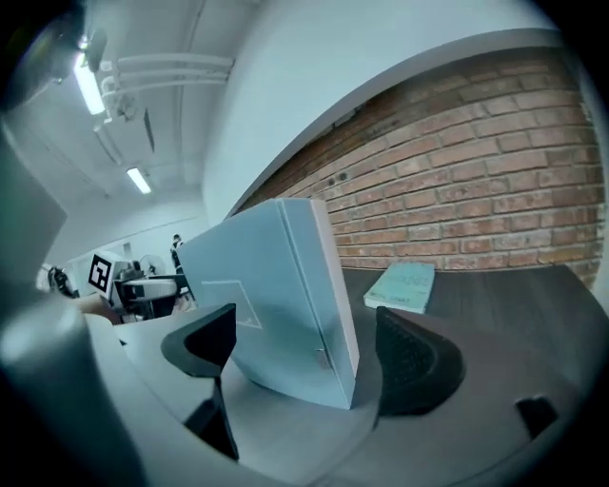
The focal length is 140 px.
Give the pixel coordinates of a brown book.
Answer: Not in this picture.
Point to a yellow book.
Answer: Not in view.
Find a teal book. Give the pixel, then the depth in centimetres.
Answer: (402, 286), 38.6 cm
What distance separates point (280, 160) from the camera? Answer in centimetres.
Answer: 76.7
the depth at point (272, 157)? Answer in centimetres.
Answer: 73.7
